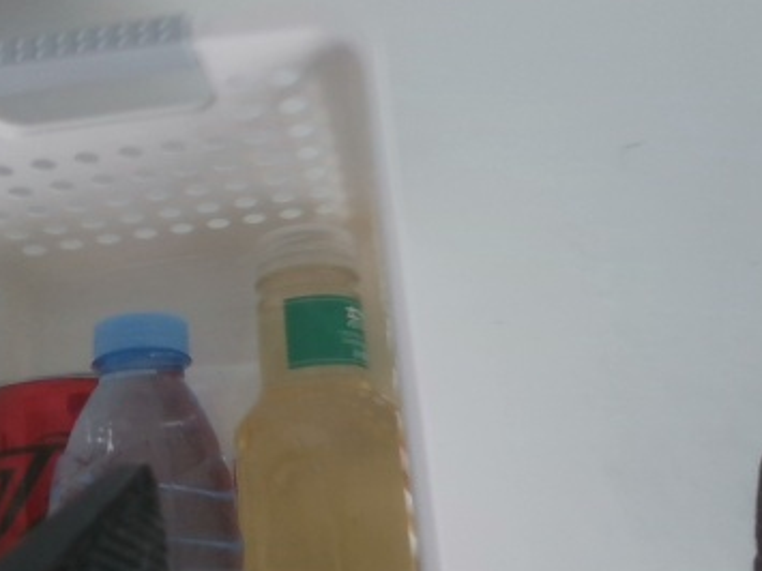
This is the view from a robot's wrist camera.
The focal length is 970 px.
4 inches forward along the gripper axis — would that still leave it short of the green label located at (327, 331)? yes
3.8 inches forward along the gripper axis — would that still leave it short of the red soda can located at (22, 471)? yes
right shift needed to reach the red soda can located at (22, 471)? no
